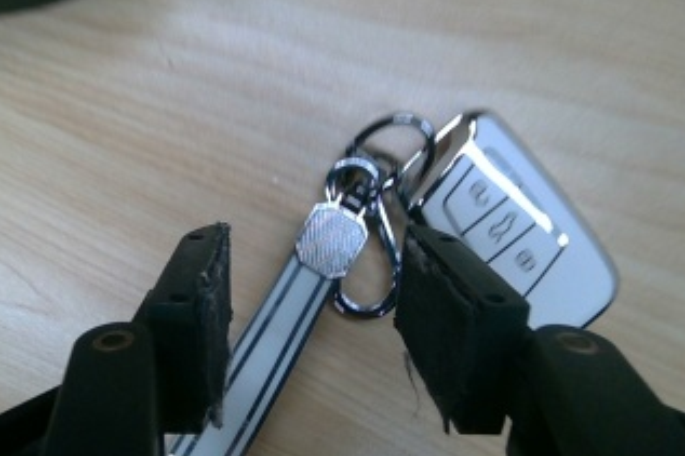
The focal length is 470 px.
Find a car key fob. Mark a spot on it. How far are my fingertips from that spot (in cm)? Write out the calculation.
Where the fingertips would meet: pixel (315, 273), depth ≈ 11.2 cm
Car key fob: pixel (482, 197), depth ≈ 12.6 cm
Forward = object depth - fingertip depth = 12.6 - 11.2 = 1.4 cm
Right of the fingertips ≈ 4.6 cm
Down from the fingertips ≈ -2.0 cm
Straight-line distance = √(forward² + right² + down²) = √(1.4² + 4.6² + (-2.0)²) = 5.2 cm
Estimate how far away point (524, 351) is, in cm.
7.1
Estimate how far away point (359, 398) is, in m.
0.14
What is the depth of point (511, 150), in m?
0.13
